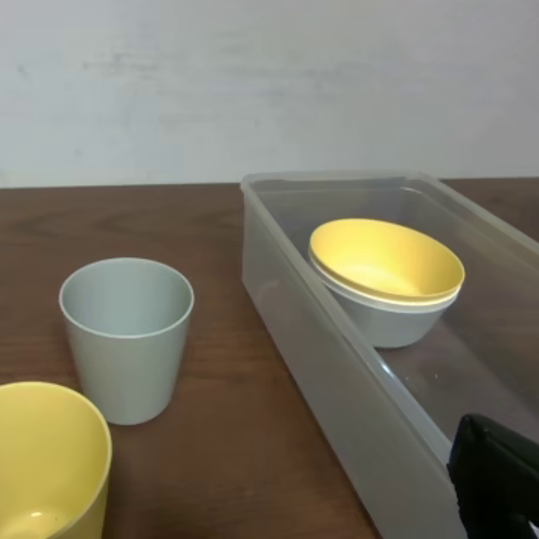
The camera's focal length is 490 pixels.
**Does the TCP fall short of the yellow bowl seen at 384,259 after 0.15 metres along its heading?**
yes

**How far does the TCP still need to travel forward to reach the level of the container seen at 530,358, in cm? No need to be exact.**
21 centimetres

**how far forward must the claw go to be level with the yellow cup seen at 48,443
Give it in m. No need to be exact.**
0.10 metres

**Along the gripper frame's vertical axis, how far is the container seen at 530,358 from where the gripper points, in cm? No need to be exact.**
down by 14 centimetres

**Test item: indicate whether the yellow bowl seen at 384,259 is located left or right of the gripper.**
right

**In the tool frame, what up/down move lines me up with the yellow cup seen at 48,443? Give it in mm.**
down by 104 millimetres

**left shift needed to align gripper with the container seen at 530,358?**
no

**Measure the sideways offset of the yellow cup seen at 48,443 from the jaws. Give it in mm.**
left by 77 millimetres

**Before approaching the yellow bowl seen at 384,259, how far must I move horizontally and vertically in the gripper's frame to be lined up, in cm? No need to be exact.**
right by 15 centimetres; down by 10 centimetres

